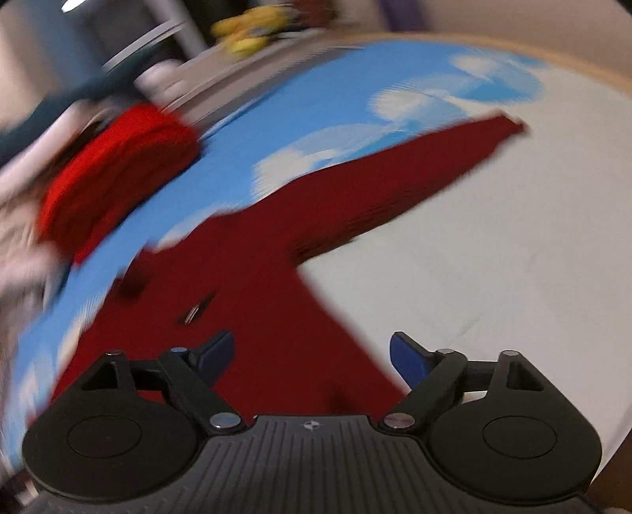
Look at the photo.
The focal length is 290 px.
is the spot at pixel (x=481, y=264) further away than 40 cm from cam No
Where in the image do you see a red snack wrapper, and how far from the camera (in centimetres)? Not in this picture
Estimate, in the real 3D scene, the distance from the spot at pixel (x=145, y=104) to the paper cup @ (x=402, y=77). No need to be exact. Not visible
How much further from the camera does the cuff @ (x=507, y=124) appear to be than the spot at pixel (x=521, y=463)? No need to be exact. 33 cm
